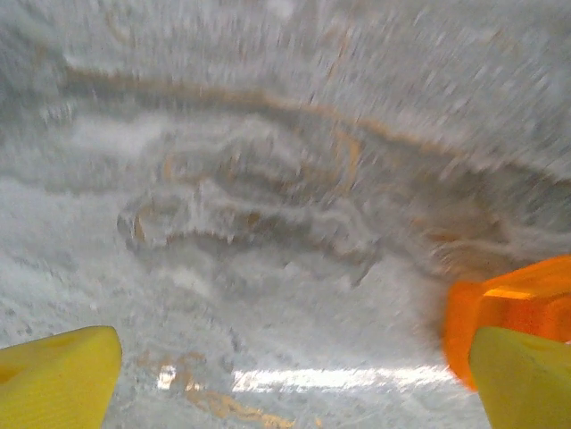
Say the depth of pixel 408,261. 0.149 m or so.
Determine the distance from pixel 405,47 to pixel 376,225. Roughly 0.074 m in a straight line.
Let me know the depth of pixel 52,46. Pixel 52,46 sits about 0.133 m away.
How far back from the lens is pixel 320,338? Close to 0.149 m.
